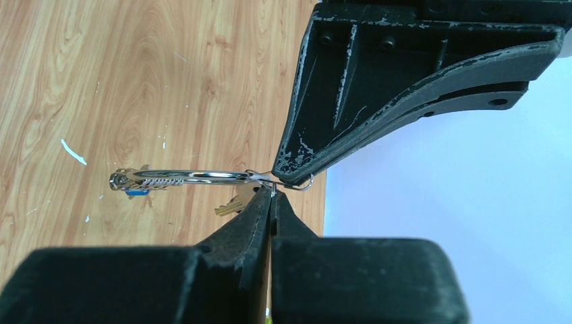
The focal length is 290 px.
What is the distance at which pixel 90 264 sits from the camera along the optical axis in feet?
0.107

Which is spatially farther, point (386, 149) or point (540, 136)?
point (386, 149)

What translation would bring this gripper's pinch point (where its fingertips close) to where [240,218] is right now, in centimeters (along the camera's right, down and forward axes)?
(-0.9, 0.3, -4.6)

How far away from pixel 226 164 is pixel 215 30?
0.220 metres

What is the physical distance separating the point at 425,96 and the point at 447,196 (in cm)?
61.0

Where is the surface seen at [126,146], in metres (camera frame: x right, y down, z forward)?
(-0.188, -0.017, 0.345)

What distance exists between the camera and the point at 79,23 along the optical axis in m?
0.309

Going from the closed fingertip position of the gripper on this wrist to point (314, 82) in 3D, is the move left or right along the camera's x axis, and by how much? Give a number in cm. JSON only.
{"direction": "right", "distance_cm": 2.2}

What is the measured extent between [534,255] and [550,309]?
0.301 feet

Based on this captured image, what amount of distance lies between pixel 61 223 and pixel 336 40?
0.313 meters

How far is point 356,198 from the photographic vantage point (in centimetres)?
75.4

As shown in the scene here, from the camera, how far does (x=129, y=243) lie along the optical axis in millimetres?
343

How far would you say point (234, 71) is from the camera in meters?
0.508

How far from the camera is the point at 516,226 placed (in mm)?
568

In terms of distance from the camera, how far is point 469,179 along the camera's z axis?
2.060 ft

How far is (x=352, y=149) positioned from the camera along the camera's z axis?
14.3 cm

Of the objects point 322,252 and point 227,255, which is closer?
point 322,252

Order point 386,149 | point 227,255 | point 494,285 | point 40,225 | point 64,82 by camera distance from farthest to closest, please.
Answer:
1. point 386,149
2. point 494,285
3. point 64,82
4. point 40,225
5. point 227,255

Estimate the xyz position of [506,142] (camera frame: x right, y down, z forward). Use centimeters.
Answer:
(47.2, -3.7, 60.5)

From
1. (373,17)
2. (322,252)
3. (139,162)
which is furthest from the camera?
(139,162)

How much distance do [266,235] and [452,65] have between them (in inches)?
3.86

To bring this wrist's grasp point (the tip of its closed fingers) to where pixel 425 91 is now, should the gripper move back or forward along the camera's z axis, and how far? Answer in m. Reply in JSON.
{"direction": "back", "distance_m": 0.027}

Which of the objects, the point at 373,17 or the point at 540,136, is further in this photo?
the point at 540,136

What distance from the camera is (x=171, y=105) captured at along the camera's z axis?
39.9 cm

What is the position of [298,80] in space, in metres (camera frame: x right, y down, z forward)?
(0.008, -0.039, 0.143)

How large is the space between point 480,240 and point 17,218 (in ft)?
2.428

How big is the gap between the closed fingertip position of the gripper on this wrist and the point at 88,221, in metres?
0.261
